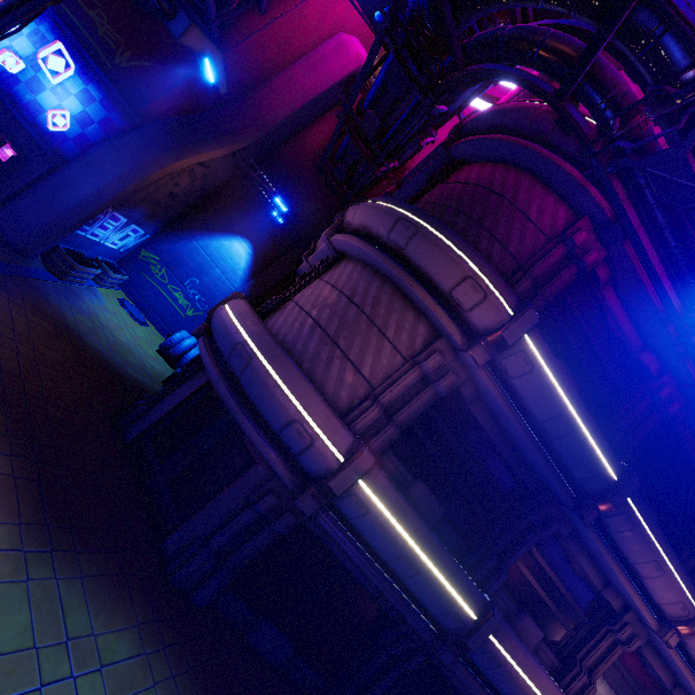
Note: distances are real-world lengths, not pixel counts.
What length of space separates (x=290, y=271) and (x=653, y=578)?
60.1 ft

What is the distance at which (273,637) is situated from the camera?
8290 millimetres

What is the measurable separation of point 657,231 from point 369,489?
27.3 ft

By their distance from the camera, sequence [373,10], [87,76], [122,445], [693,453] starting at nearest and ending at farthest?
[122,445], [693,453], [87,76], [373,10]

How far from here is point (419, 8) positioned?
9.19 m

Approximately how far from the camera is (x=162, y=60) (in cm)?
1296

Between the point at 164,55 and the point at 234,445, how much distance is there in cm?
1410

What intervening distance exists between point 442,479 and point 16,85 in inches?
694

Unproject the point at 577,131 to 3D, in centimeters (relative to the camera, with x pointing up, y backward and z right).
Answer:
(441, -750, 469)

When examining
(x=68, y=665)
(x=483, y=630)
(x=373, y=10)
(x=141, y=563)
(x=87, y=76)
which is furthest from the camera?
(x=373, y=10)

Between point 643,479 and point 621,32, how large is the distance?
11167 millimetres

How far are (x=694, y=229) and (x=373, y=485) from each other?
8.03 meters

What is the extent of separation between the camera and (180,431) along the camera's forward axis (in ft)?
30.5

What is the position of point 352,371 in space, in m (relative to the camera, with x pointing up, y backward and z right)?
(-0.53, -8.42, 0.11)

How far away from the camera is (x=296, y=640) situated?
8852 millimetres

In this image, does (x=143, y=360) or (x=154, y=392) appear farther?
(x=143, y=360)

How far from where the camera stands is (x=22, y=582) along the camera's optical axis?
4987 mm

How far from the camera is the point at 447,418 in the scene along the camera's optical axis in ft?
30.2

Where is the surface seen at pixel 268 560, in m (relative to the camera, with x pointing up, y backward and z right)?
(-4.88, -8.47, -1.81)

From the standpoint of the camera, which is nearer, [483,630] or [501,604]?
[483,630]

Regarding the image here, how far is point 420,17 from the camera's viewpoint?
9.23 meters

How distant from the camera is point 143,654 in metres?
5.83
